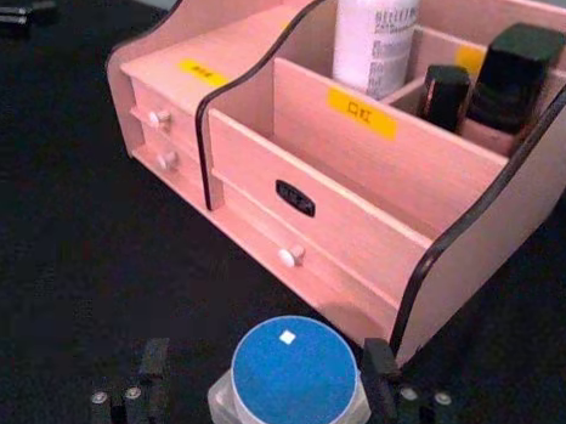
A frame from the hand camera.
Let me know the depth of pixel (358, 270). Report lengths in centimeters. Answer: 25.5
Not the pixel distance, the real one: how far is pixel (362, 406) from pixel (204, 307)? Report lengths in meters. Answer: 0.119
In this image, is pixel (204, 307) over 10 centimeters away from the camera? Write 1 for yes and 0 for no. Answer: 1
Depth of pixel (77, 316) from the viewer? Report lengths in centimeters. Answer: 29.1
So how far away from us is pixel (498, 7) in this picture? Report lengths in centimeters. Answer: 30.5
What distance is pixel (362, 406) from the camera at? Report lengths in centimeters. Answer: 21.8
